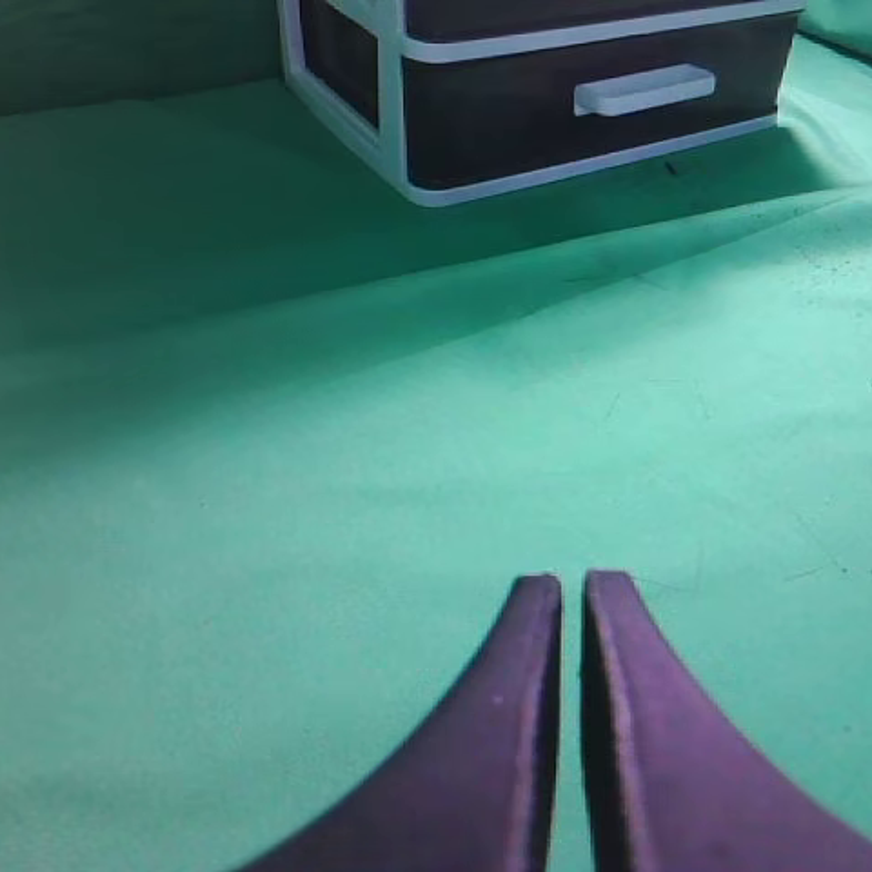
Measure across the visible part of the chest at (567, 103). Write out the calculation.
True size ≈ 36.9 cm
Edges: (304, 103), (776, 103)
Size in the image = 776 - 304 = 472 px
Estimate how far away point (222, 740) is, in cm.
29.9
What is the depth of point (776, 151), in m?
0.70
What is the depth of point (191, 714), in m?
0.30
